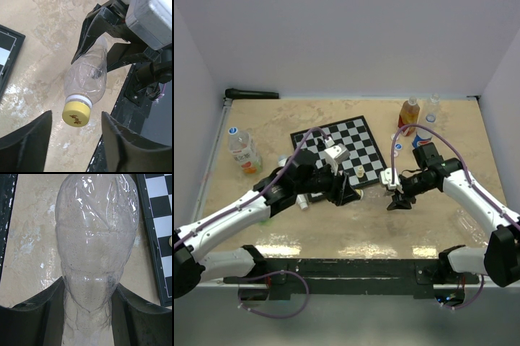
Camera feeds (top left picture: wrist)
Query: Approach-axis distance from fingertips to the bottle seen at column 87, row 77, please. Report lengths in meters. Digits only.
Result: 0.046
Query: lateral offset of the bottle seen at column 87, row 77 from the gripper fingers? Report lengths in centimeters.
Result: 1.3 right
